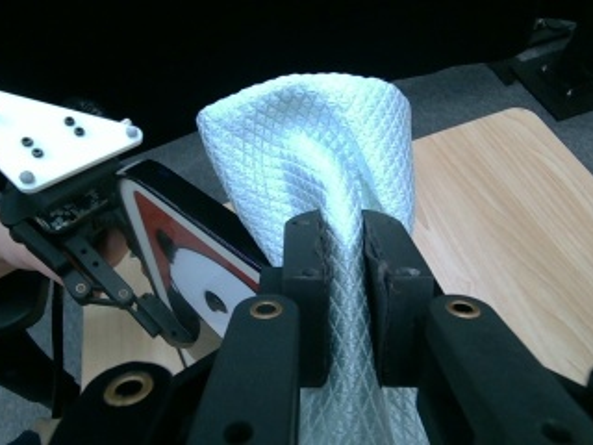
Of the pair the sign at pixel (184, 258) and the cloth at pixel (323, 147), the one farther out is the sign.
Measured point to point, the sign at pixel (184, 258) and the cloth at pixel (323, 147) are 8.3cm apart.
The surface at (328, 125) is at a depth of 11.0cm.
Between the surface at (110, 52) and the surface at (21, 251), the object deeper in the scene is the surface at (110, 52).
